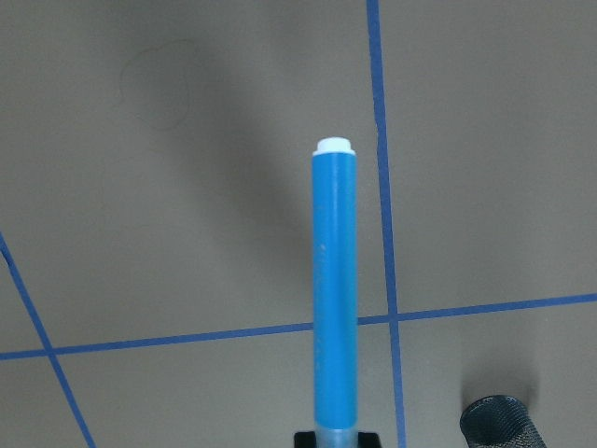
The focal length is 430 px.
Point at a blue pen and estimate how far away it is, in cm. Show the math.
Pixel: (334, 158)
Endpoints: (313, 292), (355, 292)
Span in the image = 355 − 313 = 42 px
Real span ≈ 1.3 cm
Depth = focal length × real span / span in the image = 430 × 1.3 / 42 = 13.3 cm
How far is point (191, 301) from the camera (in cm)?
47.7
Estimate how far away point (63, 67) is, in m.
0.384
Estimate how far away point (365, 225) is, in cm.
43.0
